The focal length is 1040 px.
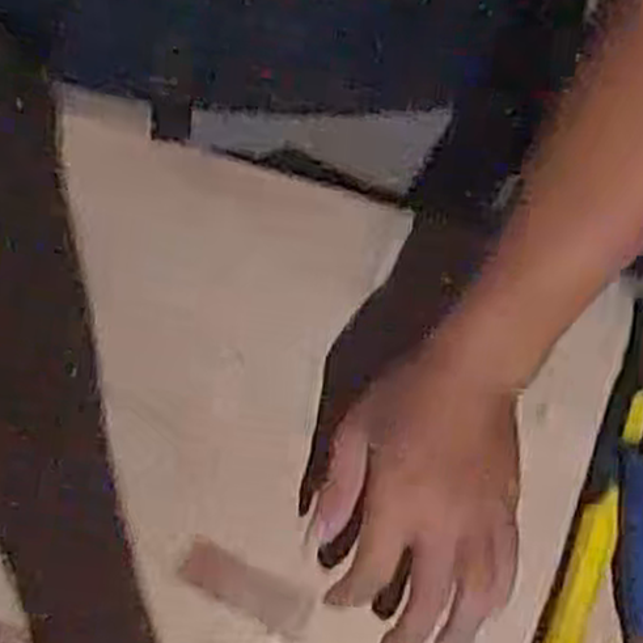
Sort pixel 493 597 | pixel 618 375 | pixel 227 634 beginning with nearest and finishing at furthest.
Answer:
1. pixel 493 597
2. pixel 227 634
3. pixel 618 375

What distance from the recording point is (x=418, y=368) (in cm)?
53.8

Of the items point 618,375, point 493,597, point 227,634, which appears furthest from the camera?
point 618,375

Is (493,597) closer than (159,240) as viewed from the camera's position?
Yes

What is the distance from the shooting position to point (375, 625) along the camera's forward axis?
0.576m

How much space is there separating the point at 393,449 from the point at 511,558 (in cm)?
8.2

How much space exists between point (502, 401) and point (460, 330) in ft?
0.138

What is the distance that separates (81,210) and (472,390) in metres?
0.276

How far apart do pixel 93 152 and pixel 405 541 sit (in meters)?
0.313

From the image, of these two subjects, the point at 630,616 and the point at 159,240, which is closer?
the point at 630,616

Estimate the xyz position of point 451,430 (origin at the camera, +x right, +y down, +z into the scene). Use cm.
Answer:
(6.6, 5.6, 52.7)

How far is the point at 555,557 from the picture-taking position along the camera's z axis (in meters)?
0.596

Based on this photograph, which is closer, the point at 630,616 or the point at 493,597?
the point at 493,597

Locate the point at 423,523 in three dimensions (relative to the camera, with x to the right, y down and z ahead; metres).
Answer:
(0.052, 0.102, 0.519)

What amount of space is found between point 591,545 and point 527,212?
20.5cm

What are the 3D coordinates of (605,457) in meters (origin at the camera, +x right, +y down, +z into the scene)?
(0.171, 0.082, 0.615)

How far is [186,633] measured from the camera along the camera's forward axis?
568 millimetres

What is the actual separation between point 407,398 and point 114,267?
21.8 centimetres

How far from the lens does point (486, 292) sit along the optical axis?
531mm

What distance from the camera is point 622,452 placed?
24.27 inches

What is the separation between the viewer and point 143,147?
0.660m

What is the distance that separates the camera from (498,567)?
517mm

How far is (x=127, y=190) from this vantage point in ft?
2.157
